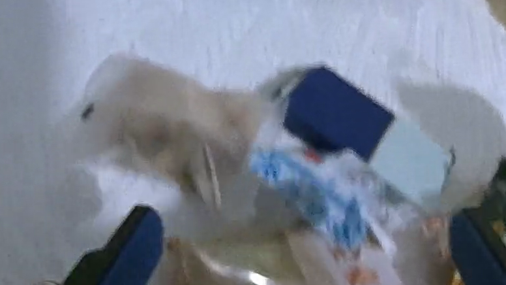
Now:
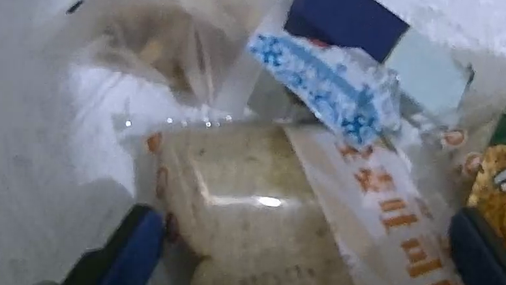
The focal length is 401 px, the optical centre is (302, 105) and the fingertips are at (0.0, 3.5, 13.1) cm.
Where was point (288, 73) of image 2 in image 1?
[286, 188]
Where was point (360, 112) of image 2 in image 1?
[348, 220]
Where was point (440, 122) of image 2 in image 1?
[423, 210]
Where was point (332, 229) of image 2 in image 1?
out of view
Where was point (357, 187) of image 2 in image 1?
out of view
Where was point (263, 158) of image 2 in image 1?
[267, 259]
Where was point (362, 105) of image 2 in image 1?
[350, 214]
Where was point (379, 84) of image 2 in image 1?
[365, 193]
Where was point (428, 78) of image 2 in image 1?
[412, 167]
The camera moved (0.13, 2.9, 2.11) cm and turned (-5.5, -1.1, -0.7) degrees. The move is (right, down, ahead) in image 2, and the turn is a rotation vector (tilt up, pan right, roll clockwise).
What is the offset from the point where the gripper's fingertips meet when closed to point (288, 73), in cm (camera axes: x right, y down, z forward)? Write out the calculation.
Same point in image 1: (286, 188)
Lens distortion: small
Corrected for the turn = (286, 188) rotated by (5.5, 1.1, 0.7) degrees = (293, 148)
Parallax in y = 148 - 73 = 75 px
Pixels from centre = 148 - 105 = 43 px
Depth = (focal length · move down - pixels from centre · move ahead) / parallax = (401 · 2.9 - 43 · 2.11) / 75 = (1162.9 - 90.73) / 75 = 1072.17 / 75 = 14.3 cm
Right of the camera = (x - centre x) · depth / focal length = (288 - 302) · 14.3 / 401 = -0.5 cm
Down from the camera = (y - centre y) · depth / focal length = (73 - 105) · 14.3 / 401 = -1.1 cm
From the fingertips = (right, down, depth) - fingertips = (-0.5, -1.1, 14.3) - (0.0, 3.5, 13.1) = (-0.5, -4.6, 1.2) cm
Between the fingers? no
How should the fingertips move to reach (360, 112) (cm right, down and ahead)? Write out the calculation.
Same point in image 1: (348, 220)
Lens distortion: small
Corrected for the turn = (348, 220) rotated by (5.5, 1.1, 0.7) degrees = (354, 180)
Parallax in y = 180 - 112 = 68 px
Pixels from centre = 180 - 105 = 75 px
Depth = (focal length · move down - pixels from centre · move ahead) / parallax = (401 · 2.9 - 75 · 2.11) / 68 = (1162.9 - 158.25) / 68 = 1004.65 / 68 = 14.8 cm
Right of the camera = (x - centre x) · depth / focal length = (360 - 302) · 14.8 / 401 = 2.1 cm
Down from the camera = (y - centre y) · depth / focal length = (112 - 105) · 14.8 / 401 = 0.3 cm
From the fingertips = (right, down, depth) - fingertips = (2.1, 0.3, 14.8) - (0.0, 3.5, 13.1) = (2.1, -3.2, 1.7) cm
Between the fingers? no
